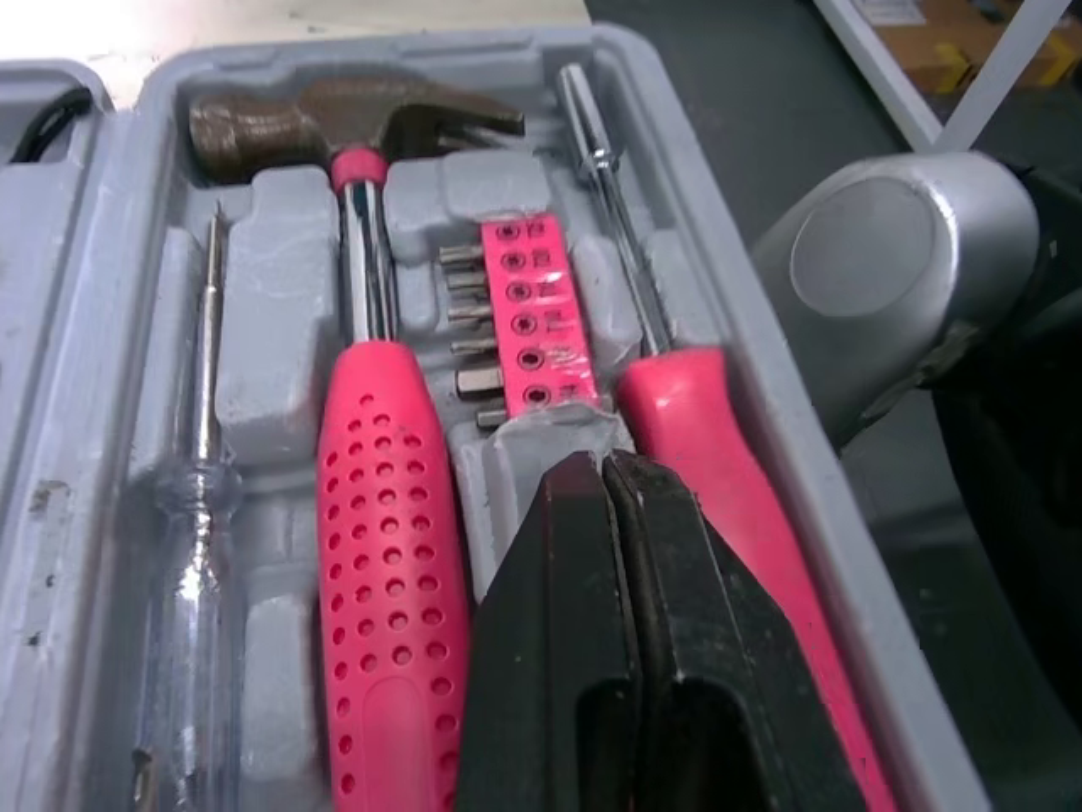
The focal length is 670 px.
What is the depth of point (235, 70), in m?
0.152
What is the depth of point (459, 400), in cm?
12.2
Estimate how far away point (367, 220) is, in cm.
13.7
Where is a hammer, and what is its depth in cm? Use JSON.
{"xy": [340, 119], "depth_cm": 14.9}
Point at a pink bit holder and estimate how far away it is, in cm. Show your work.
Position in the image: (516, 305)
Edge pixels: (494, 320), (578, 307)
Span in pixels = √((578 - 494)² + (320 - 307)²) = 85 px
True span ≈ 1.6 cm
Depth = focal length · true span / span in pixels = 670 · 1.6 / 85 = 12.6 cm
